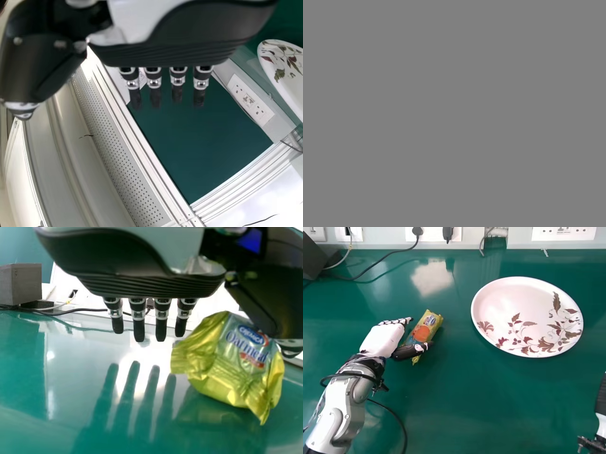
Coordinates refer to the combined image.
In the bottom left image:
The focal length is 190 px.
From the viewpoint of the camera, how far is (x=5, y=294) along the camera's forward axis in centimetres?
31.6

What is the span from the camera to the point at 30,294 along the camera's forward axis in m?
0.36

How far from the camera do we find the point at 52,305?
39.6 cm

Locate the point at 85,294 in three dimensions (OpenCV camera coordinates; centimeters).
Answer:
(-18.0, -10.7, 45.3)

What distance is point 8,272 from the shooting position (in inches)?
11.89

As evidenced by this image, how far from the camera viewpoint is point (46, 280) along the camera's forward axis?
0.49m

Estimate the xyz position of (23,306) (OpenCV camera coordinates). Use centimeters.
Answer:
(-29.7, -6.5, 35.0)

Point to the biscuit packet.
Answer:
[232,364]

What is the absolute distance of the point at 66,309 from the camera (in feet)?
1.36

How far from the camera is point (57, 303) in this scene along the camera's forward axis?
1.370 feet

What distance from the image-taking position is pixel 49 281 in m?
0.49
